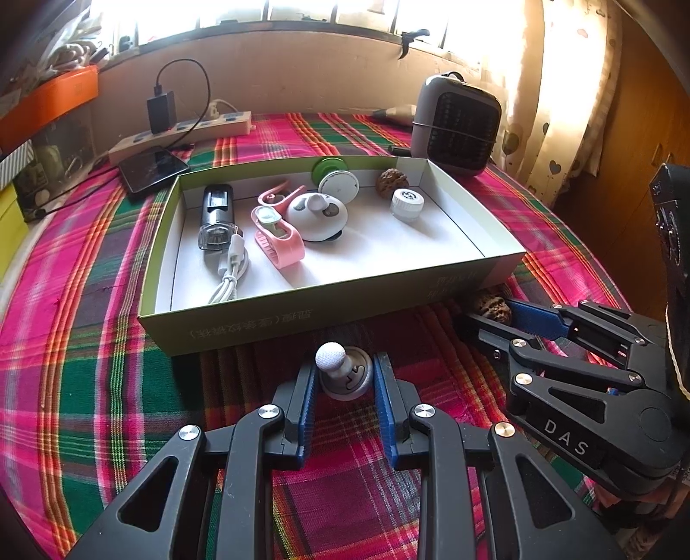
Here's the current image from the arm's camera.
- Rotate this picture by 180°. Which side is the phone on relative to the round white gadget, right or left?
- Right
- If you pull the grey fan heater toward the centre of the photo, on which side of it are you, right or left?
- Left
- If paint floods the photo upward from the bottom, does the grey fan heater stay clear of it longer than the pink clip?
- Yes
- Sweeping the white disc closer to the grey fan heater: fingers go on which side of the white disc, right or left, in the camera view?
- Left
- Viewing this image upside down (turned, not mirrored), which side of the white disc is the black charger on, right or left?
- Right
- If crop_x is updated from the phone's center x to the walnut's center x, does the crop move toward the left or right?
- Right
